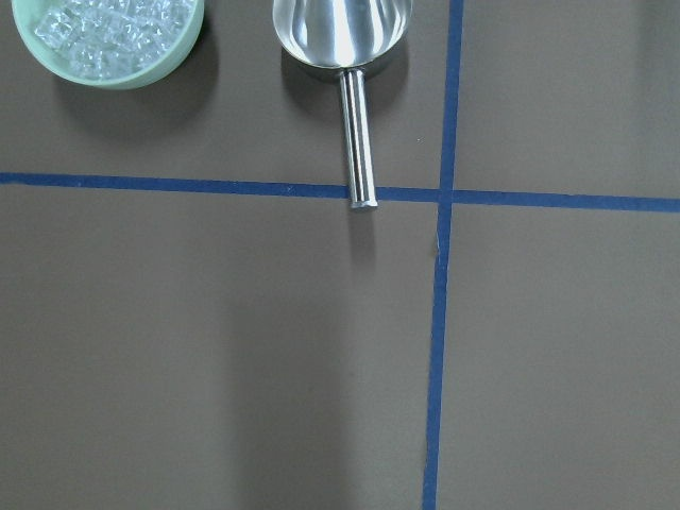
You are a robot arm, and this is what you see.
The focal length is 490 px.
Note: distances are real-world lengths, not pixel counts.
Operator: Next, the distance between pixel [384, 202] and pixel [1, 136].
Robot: 0.314 m
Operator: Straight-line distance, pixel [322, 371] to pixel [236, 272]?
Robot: 0.100 m
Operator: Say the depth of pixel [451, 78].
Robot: 0.367 m
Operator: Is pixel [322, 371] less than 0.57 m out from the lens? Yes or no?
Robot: Yes
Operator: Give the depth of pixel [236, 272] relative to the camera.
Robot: 0.378 m
